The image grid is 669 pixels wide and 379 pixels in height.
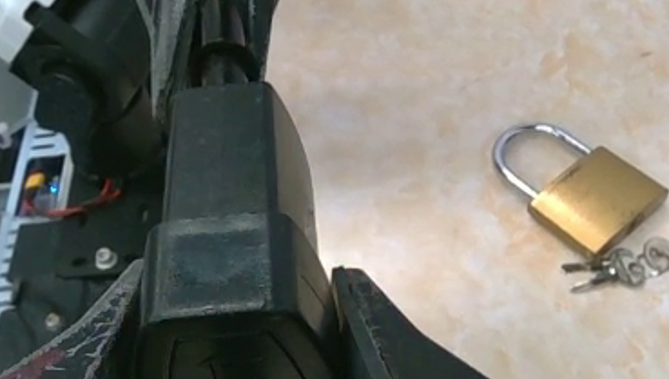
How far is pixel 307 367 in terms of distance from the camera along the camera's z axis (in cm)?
10.5

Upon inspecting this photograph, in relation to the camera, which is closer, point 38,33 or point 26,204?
point 38,33

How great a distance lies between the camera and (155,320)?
0.098 meters

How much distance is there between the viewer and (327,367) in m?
0.106

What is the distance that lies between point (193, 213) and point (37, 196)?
0.463 m

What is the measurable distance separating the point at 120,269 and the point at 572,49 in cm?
35.0

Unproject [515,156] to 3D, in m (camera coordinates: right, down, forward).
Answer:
(0.117, -0.021, 0.521)

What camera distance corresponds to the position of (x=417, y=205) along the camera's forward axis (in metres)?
0.505

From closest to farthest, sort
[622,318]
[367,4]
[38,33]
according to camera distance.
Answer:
1. [38,33]
2. [622,318]
3. [367,4]

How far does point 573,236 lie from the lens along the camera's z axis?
46.4 cm

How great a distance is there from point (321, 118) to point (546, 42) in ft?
0.569

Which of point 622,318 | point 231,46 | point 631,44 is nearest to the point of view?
point 231,46

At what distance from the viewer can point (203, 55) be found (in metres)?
0.150

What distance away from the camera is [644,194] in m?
0.474

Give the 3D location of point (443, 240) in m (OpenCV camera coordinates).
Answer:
(0.066, 0.031, 0.489)

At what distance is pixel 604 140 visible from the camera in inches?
20.52

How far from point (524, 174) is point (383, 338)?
42.3 cm

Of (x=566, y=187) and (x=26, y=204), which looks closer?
(x=566, y=187)

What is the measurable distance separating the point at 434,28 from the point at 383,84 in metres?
0.067

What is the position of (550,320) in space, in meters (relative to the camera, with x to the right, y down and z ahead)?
(0.120, 0.073, 0.451)

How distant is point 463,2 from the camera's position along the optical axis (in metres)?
0.613

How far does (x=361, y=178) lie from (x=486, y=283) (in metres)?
0.109
